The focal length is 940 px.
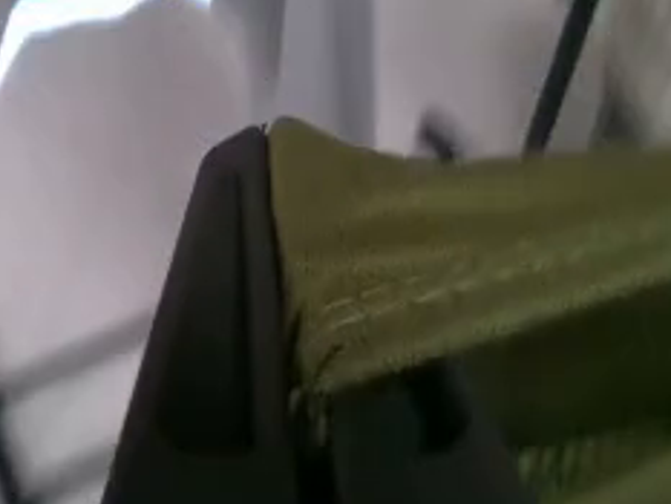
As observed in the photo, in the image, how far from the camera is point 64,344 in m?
1.193

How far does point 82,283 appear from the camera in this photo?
4.073ft

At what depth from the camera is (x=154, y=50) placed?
4.811 ft

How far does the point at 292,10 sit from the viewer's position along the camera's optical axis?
0.477 m

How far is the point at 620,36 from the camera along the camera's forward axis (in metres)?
1.038

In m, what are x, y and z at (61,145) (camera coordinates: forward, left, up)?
(1.360, 0.409, 0.158)

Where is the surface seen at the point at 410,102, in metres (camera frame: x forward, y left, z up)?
(1.431, -0.108, 0.225)

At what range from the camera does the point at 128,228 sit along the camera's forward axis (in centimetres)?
129.3

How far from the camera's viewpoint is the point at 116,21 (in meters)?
1.496

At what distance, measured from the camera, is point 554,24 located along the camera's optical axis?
5.007 feet

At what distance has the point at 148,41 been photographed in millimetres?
1477
